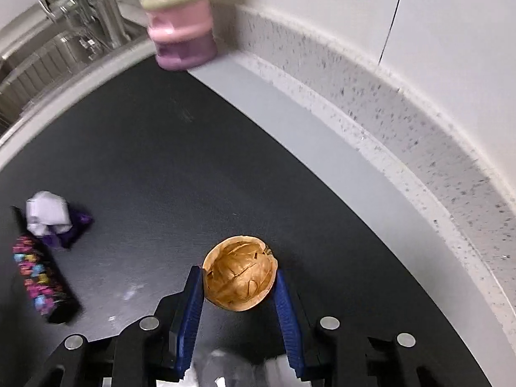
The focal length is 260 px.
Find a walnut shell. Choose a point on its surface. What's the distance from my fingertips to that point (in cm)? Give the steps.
Where the fingertips would meet: pixel (241, 283), depth ≈ 12.9 cm
Walnut shell: pixel (240, 267), depth ≈ 12.1 cm
Ahead = object depth - fingertip depth = 12.1 - 12.9 = -0.8 cm
Right of the fingertips ≈ -0.1 cm
Down from the fingertips ≈ -1.0 cm
Distance = √(ahead² + right² + down²) = √((-0.8)² + (-0.1)² + (-1.0)²) = 1.3 cm
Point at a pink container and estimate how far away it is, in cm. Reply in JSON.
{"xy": [185, 22], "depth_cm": 20.2}
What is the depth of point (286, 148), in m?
0.202
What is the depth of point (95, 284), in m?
0.165
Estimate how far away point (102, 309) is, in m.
0.158
